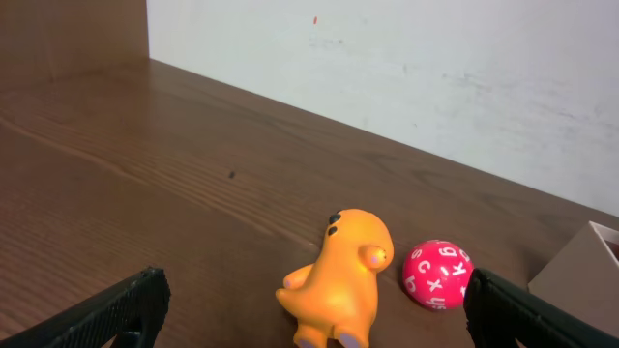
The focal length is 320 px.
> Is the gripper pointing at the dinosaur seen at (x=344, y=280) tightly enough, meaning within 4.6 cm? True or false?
False
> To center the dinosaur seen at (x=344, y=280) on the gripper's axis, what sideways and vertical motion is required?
The gripper should go 2.4 cm to the right and 9.8 cm down.
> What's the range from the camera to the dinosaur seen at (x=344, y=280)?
Looks like 23.0 cm.
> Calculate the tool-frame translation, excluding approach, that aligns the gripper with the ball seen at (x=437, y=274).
To line the gripper up with the ball seen at (x=437, y=274) in its own frame, it should move 11.2 cm to the right and 13.1 cm down.
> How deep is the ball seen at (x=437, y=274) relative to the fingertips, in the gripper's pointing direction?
Approx. 14.2 cm.
